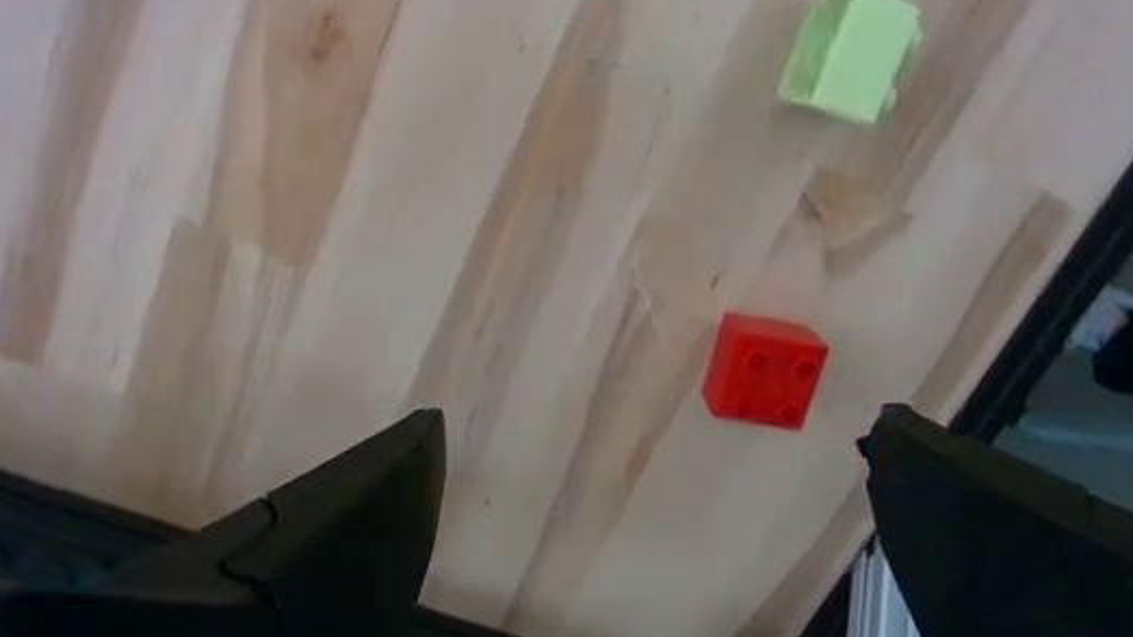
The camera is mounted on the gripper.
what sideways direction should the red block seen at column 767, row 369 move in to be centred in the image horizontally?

left

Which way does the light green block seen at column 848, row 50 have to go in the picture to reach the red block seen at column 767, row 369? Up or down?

down

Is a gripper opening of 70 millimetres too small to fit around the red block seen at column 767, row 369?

no

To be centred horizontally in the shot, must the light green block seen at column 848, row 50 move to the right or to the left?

left

